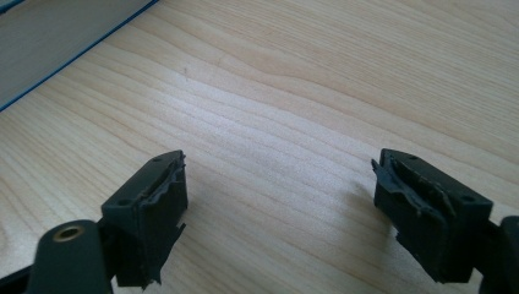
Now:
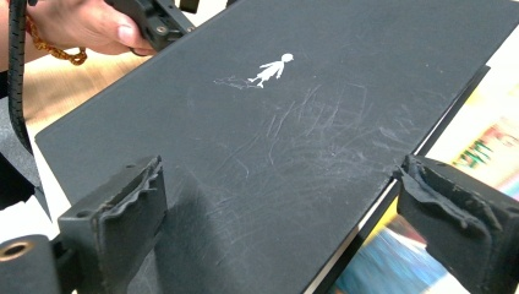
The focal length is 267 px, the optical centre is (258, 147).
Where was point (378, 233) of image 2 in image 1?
out of view
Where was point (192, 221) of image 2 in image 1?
moved
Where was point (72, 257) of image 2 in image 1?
on the gripper
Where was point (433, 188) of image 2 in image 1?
on the gripper
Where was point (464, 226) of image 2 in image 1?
on the gripper
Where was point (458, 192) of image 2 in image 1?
on the gripper
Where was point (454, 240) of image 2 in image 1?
on the gripper
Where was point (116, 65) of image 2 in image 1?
out of view
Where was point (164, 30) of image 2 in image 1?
out of view
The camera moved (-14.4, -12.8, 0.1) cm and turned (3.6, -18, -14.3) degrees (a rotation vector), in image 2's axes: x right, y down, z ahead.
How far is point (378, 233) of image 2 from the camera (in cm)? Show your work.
Match in image 1: out of view, so can't triangulate
Depth by eye ≈ 13.1 cm
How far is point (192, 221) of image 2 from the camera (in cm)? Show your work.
Match in image 1: it moved, so can't triangulate
Depth by eye ≈ 9.4 cm
